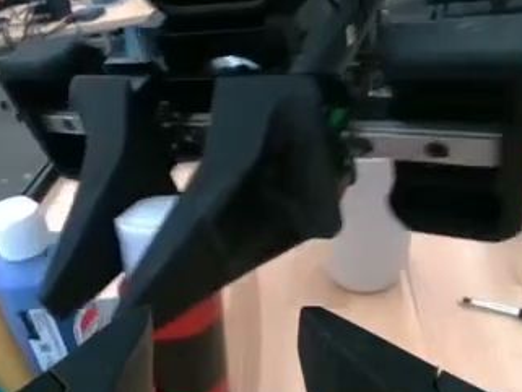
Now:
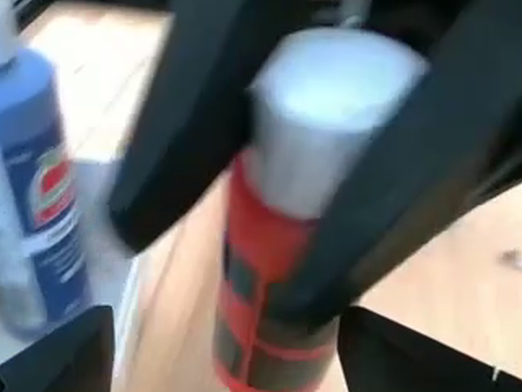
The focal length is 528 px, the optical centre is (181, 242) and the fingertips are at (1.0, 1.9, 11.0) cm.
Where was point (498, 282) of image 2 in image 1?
[460, 321]
